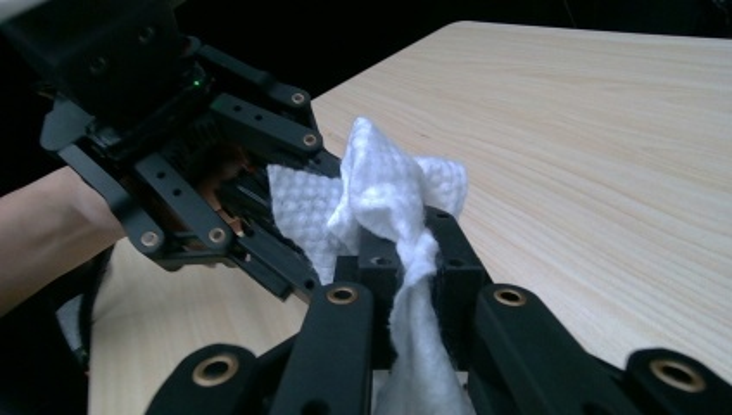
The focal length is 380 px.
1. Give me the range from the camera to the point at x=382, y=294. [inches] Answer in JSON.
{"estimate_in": 3.1}
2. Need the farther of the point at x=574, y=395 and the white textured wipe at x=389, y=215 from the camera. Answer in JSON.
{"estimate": "white textured wipe at x=389, y=215"}
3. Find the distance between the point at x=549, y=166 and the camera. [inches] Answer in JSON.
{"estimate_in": 11.4}
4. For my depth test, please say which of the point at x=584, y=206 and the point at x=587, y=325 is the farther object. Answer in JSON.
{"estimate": "point at x=584, y=206"}
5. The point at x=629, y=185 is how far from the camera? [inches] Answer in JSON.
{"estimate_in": 10.0}
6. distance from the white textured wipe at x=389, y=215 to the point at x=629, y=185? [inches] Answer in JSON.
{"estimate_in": 9.5}
